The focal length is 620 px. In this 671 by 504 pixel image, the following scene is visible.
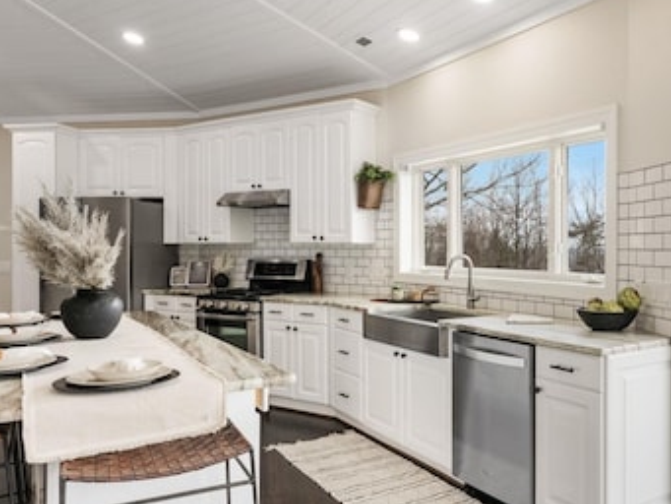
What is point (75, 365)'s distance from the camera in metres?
2.44

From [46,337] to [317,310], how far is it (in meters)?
2.17

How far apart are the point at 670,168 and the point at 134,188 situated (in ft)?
17.3

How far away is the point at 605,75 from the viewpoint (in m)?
3.08

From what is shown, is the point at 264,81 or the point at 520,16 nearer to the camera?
the point at 520,16

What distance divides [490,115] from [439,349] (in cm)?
161

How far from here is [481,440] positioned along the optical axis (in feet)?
10.1

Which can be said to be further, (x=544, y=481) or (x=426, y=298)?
(x=426, y=298)

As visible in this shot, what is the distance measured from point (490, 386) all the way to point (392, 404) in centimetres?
104

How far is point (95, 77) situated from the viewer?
614 cm

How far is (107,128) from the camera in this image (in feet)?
22.5

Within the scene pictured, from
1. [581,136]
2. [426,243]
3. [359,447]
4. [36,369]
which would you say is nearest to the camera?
[36,369]

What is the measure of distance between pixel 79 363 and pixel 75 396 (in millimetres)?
531

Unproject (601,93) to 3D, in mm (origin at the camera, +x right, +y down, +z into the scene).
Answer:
(1417, -847, 3109)

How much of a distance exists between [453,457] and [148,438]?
6.45 ft

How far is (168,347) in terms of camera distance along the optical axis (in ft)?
8.99

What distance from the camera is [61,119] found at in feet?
23.7

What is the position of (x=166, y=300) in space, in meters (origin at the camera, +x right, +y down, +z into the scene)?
(-1.49, 0.44, 6.10)

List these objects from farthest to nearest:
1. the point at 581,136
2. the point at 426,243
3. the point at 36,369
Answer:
the point at 426,243 → the point at 581,136 → the point at 36,369

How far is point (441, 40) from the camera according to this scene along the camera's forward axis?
412 cm

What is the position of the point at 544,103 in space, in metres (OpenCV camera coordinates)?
(1.24, -0.88, 3.51)

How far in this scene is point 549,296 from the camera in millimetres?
3474
